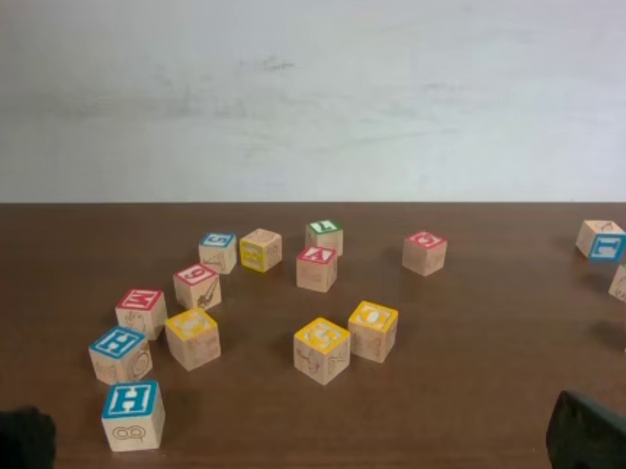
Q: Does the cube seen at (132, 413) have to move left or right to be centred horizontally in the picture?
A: right
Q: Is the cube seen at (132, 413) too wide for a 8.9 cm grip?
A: no
